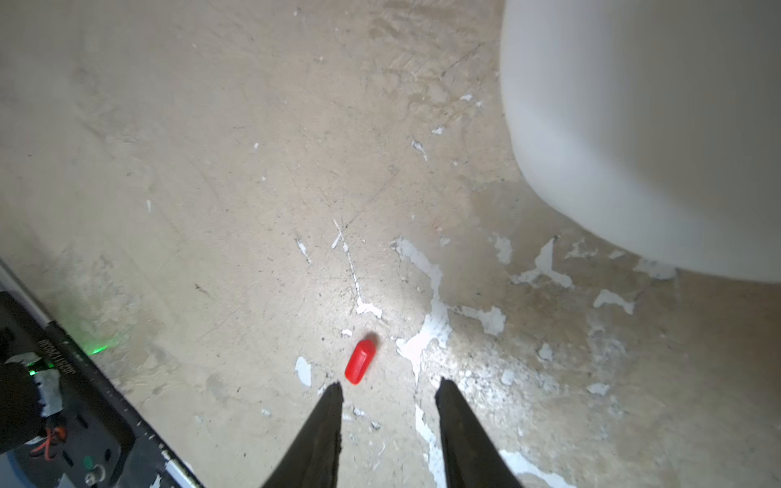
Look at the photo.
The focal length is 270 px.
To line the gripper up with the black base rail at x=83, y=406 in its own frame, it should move 10 inches left and 5 inches down.
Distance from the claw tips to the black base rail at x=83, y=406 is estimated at 11 inches.
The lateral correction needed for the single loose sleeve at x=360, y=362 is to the left.
